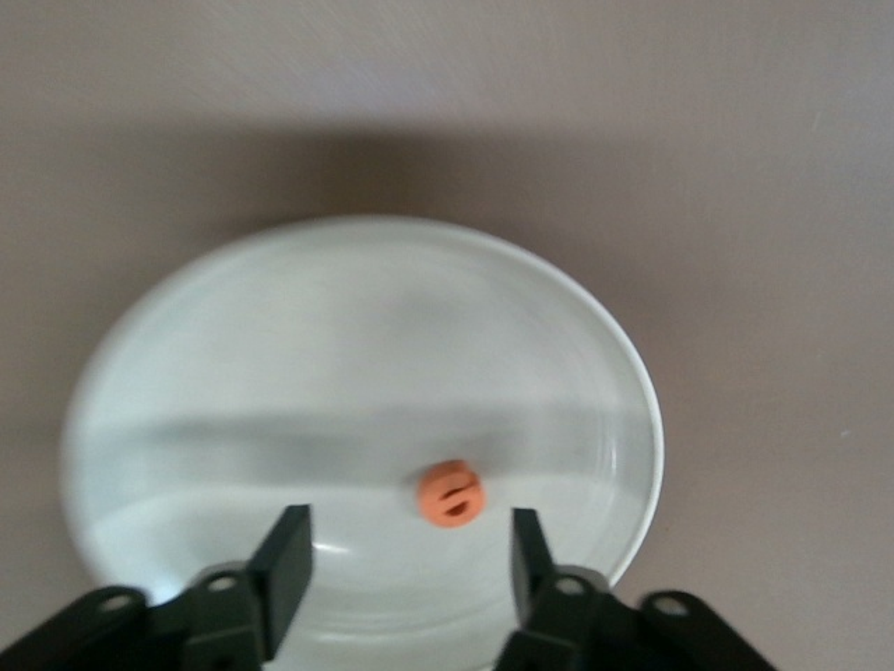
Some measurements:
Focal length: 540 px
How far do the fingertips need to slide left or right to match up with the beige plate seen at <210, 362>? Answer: 2.7 inches to the left
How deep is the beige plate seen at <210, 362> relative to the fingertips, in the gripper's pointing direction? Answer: 0.8 inches
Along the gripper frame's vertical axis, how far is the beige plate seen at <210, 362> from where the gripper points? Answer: 1.9 inches up
